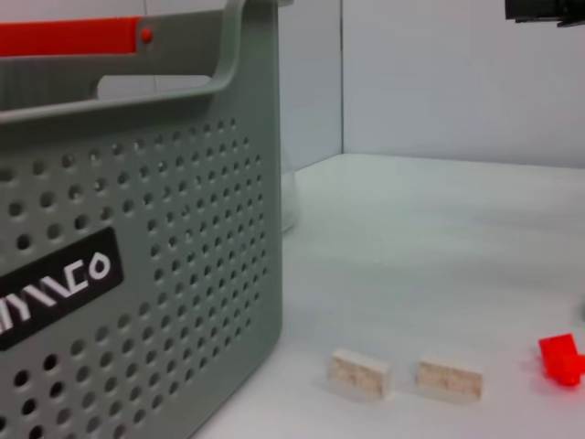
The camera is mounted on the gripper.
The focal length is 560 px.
Tell me if pixel column 134, row 65 is farther away than pixel column 151, row 227.
[A] Yes [B] No
A
Of the two, pixel column 291, row 198 and pixel column 146, row 227, which is closest to the camera?
[A] pixel column 146, row 227 [B] pixel column 291, row 198
A
how about pixel column 413, row 222, is it farther than 200 mm from the camera
[A] Yes [B] No
A
Tell me which of pixel column 392, row 166 and pixel column 121, row 334 is more distant from the lens.
[A] pixel column 121, row 334 [B] pixel column 392, row 166
B
Next, the distance between pixel column 121, row 334 and pixel column 151, row 227.
[A] 86 mm [B] 382 mm [C] 181 mm [D] 41 mm
D
How far is pixel column 291, row 198 from pixel column 413, row 222?
[A] 43 mm [B] 73 mm [C] 206 mm [D] 123 mm
D
Distance between pixel column 146, row 227 and pixel column 134, row 65 please
[A] 197 mm [B] 126 mm
A
